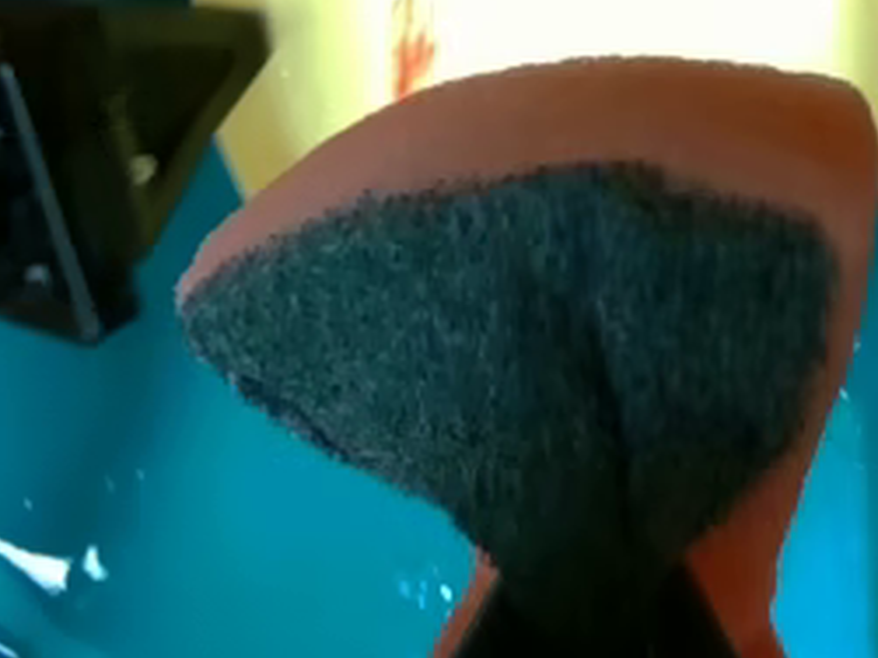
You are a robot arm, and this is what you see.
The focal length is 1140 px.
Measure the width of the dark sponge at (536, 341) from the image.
That'd be about 3 cm.
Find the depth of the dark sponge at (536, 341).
Close to 8 cm.
